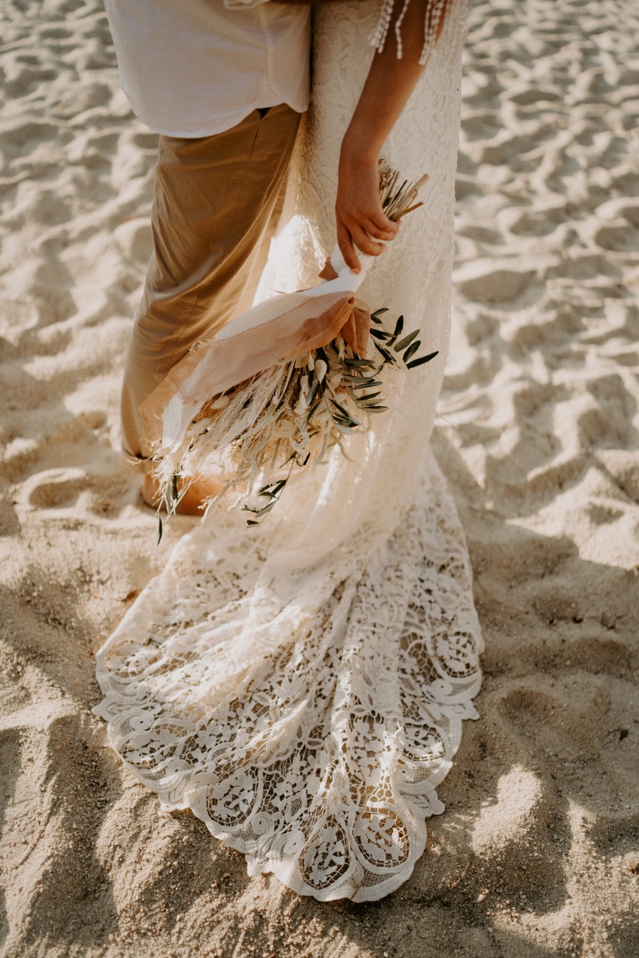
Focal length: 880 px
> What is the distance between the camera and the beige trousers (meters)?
roughly 1.69 m
